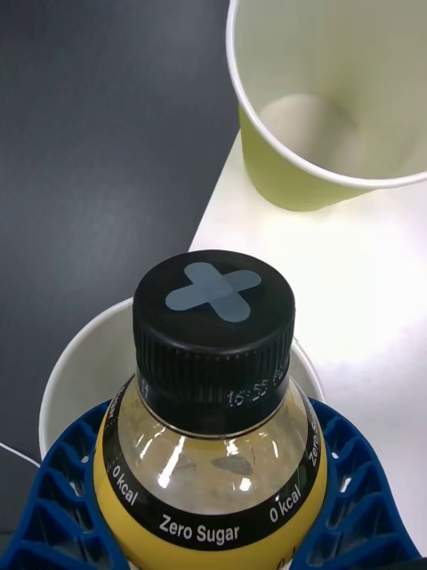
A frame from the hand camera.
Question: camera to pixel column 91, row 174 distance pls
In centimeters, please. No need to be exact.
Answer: 122 cm from the camera.

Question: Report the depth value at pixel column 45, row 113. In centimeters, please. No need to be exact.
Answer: It's roughly 122 cm from the lens.

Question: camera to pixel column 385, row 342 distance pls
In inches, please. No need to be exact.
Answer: Approximately 18 in.

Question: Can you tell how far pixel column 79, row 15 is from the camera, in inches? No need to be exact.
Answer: Close to 48 in.

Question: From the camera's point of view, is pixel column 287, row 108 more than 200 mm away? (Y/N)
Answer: Y.

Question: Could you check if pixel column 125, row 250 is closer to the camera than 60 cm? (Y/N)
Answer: N.

